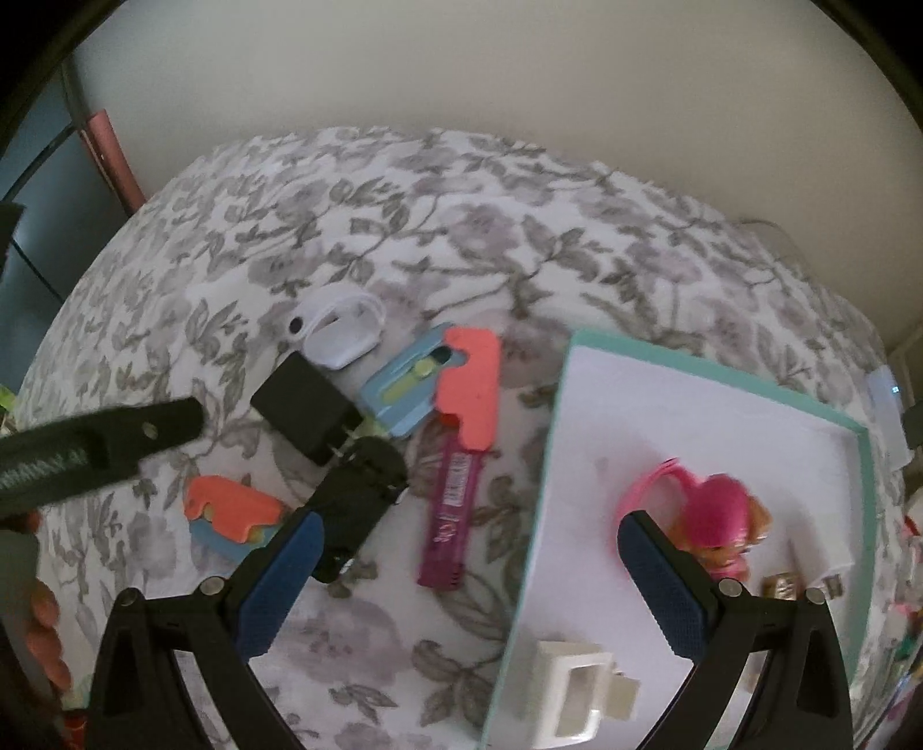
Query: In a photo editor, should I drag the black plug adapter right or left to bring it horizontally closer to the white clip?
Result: Right.
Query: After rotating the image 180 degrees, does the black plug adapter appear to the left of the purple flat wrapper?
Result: No.
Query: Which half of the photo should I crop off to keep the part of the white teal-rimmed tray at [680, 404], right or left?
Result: Left.
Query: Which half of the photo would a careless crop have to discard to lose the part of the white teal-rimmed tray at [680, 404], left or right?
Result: Right.
